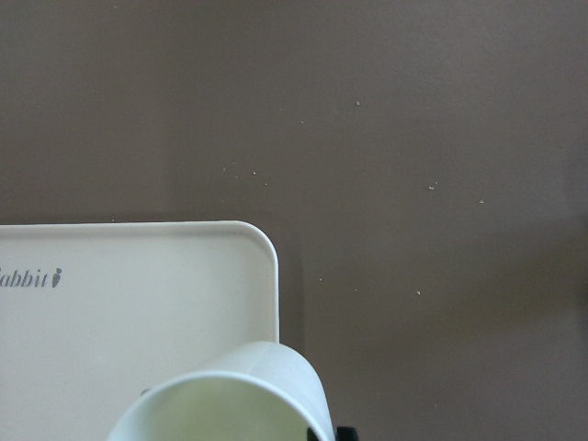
Please estimate how far the spot at pixel (120, 220) lies from the spot at pixel (483, 273).
1) 16 inches
2) 11 inches

2) 11 inches

What's the depth to the spot at pixel (483, 273)?
1) 6 inches
2) 12 inches

2) 12 inches

the depth at the spot at pixel (550, 62)?
1) 7 inches
2) 12 inches

2) 12 inches

Depth estimate for the spot at pixel (152, 16), please.
1) 21 inches
2) 14 inches

2) 14 inches

Using depth, how far is the spot at pixel (152, 16) from the spot at pixel (509, 341)?
1) 15 inches
2) 28 inches
3) 4 inches
4) 8 inches

1) 15 inches

Seen from the camera, which is farther off, the spot at pixel (509, 341) or the spot at pixel (120, 220)?
1) the spot at pixel (120, 220)
2) the spot at pixel (509, 341)

1) the spot at pixel (120, 220)

how far is it the spot at pixel (550, 62) to the spot at pixel (355, 417)
1) 21 inches
2) 12 inches

2) 12 inches

